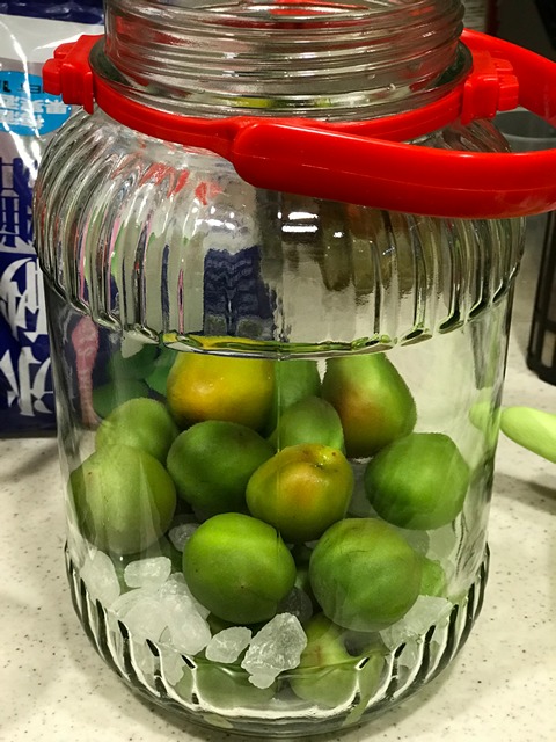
Can you tell whether the orange-tinged plum near (368, 401) is broader than 2 cm?

yes

From this photo, how wide is the green plum near (239, 568)? Report lengths in centimetres. No need to be exact.

about 4 cm

Depth to the green plum near (239, 568), please. Report lengths in centimetres. No need to be exact.

about 56 cm

Kindly provide the distance between the orange-tinged plum near (368, 401) and the green plum near (239, 568). Report lengths in centimetres. No need to be exact.

about 8 cm

